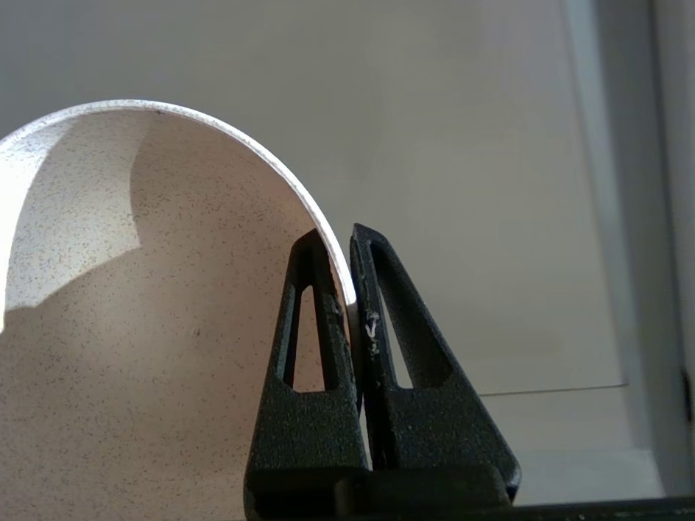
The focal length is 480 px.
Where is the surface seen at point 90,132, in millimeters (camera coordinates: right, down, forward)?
(-80, -40, 143)

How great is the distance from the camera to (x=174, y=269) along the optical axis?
0.181m

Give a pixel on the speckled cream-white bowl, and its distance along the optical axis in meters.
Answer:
[98, 313], 0.180 meters

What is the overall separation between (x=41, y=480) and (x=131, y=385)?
0.043 metres

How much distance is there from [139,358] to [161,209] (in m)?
0.060

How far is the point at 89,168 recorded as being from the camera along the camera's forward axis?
15.6 centimetres

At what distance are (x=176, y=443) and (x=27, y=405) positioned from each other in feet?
0.179

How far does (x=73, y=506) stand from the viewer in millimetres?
155

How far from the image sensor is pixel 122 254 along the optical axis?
7.04 inches

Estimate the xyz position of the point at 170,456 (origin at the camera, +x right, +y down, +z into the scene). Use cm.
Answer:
(-6.6, 7.3, 17.1)

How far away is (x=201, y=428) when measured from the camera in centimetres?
17.5

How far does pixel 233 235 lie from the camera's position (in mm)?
170

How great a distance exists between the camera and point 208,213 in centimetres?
16.8

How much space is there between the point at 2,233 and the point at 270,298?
9.4 centimetres

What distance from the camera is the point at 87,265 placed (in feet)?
0.578
